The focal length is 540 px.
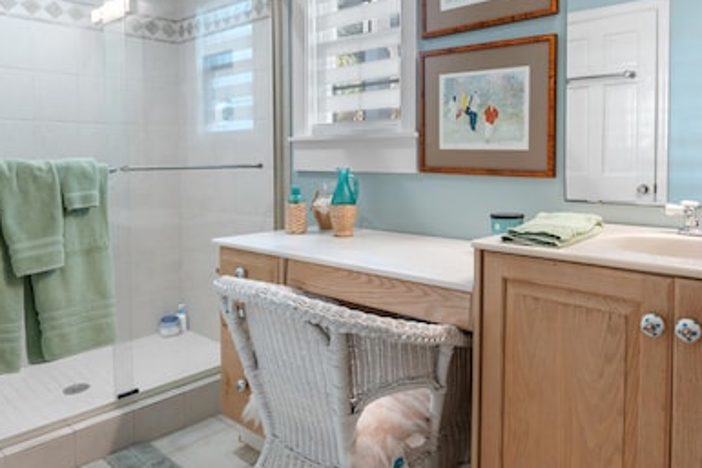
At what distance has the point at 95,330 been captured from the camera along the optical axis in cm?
216

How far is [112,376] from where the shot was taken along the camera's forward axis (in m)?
2.57

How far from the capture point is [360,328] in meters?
1.13

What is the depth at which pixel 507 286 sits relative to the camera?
1.23m

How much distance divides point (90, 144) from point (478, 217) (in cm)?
203

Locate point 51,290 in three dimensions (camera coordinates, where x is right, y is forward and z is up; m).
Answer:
(-1.02, 2.03, -0.18)

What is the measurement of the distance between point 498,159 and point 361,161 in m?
0.65

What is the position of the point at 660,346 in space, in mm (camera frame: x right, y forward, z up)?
(589, 983, -213)

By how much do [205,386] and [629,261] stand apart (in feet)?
6.58

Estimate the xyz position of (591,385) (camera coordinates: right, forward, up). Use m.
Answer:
(0.50, 1.10, -0.31)

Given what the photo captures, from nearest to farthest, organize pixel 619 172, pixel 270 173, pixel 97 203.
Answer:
pixel 619 172
pixel 97 203
pixel 270 173

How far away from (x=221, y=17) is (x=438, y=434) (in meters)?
2.39

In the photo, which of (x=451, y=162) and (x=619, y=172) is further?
(x=451, y=162)

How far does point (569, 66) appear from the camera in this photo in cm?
154

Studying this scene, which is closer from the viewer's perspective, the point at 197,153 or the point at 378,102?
the point at 378,102

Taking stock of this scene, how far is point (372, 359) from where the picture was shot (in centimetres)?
121

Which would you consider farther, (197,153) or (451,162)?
(197,153)

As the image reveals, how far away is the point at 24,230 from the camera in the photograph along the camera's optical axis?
6.37 ft

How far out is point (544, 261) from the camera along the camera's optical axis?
115 centimetres

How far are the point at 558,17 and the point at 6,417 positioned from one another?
2.48 meters

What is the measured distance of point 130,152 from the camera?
2.96 metres

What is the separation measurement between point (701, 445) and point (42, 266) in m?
1.97

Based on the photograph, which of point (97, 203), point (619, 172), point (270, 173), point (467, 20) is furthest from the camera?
point (270, 173)
